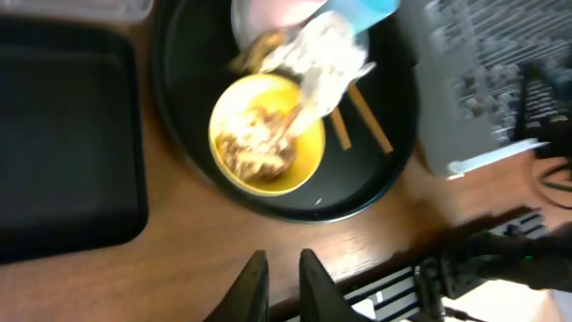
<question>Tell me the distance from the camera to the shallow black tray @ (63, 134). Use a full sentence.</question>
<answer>From the lens, the shallow black tray @ (63, 134) is about 0.251 m away.</answer>
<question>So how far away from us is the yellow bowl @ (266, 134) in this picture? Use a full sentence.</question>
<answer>Seen from the camera, the yellow bowl @ (266, 134) lies at a depth of 0.324 m.</answer>
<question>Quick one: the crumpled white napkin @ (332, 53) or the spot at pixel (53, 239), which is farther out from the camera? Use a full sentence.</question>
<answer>Between the spot at pixel (53, 239) and the crumpled white napkin @ (332, 53), the object deeper in the scene is the crumpled white napkin @ (332, 53).</answer>
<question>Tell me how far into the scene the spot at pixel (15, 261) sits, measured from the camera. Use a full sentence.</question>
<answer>The spot at pixel (15, 261) has a depth from the camera of 0.228 m.</answer>
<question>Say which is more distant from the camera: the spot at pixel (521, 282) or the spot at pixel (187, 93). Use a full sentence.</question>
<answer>Of the spot at pixel (521, 282) and the spot at pixel (187, 93), the one farther from the camera is the spot at pixel (521, 282).</answer>
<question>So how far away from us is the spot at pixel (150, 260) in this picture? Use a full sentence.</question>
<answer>The spot at pixel (150, 260) has a depth from the camera of 0.269 m.</answer>
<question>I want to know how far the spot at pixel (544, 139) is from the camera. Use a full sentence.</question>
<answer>Looking through the camera, the spot at pixel (544, 139) is about 0.285 m away.</answer>
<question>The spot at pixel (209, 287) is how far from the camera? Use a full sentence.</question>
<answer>The distance between the lens and the spot at pixel (209, 287) is 0.288 m.</answer>
